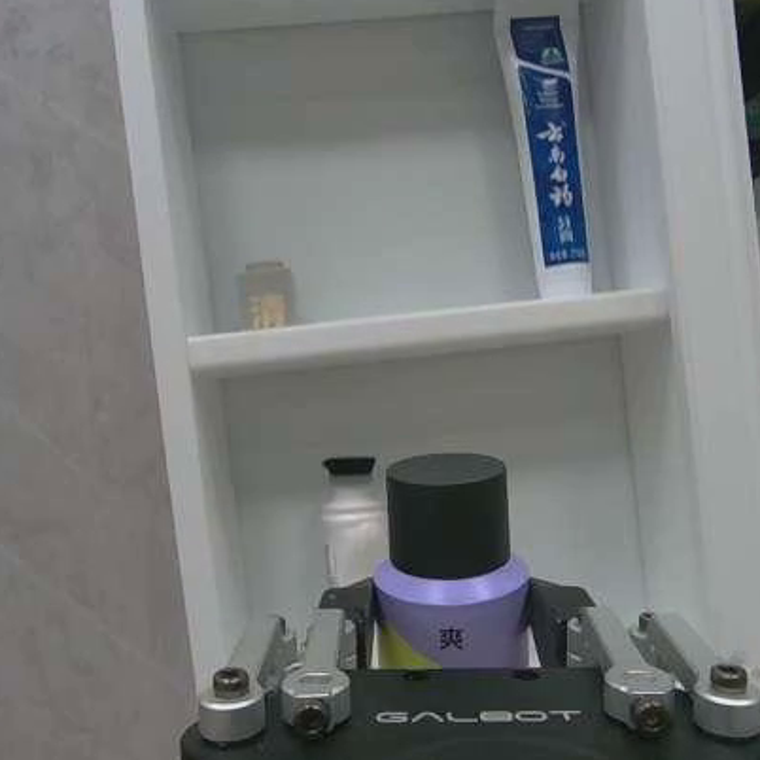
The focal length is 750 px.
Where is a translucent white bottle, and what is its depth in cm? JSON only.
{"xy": [352, 520], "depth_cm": 43.1}
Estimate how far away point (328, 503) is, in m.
0.439
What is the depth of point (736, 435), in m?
0.397
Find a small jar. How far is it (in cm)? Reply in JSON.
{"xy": [263, 297], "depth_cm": 43.0}
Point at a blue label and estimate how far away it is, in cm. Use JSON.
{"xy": [545, 133], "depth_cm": 45.1}
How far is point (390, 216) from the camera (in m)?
0.492
